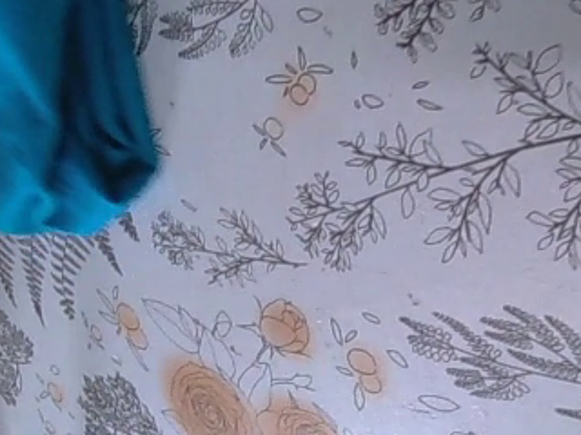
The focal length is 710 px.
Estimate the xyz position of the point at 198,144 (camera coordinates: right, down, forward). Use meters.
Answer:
(-0.024, -0.020, 0.194)

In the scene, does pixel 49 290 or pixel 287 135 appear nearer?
pixel 287 135

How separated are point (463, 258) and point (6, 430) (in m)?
0.28

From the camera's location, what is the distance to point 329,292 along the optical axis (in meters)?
0.18

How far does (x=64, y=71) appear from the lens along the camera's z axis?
188mm

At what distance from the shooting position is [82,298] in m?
0.26

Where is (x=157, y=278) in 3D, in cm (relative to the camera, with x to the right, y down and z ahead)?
(-4.1, 1.9, 22.9)

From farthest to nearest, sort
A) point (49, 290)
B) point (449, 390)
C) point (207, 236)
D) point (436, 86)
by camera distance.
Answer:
point (49, 290) → point (207, 236) → point (449, 390) → point (436, 86)

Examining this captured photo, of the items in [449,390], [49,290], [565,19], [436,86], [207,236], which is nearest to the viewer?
[565,19]

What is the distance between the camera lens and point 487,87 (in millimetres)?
134

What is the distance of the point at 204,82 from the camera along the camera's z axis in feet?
0.60

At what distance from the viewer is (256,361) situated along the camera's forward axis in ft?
0.70

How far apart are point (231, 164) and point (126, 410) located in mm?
129

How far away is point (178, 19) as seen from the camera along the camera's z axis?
18.2 cm

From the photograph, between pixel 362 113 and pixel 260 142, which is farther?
pixel 260 142

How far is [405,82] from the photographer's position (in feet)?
0.48

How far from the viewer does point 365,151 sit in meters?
0.16

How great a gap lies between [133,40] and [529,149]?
113 mm

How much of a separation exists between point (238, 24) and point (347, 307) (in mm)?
74

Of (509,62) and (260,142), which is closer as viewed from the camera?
(509,62)

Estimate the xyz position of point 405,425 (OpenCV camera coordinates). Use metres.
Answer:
(0.030, 0.054, 0.182)
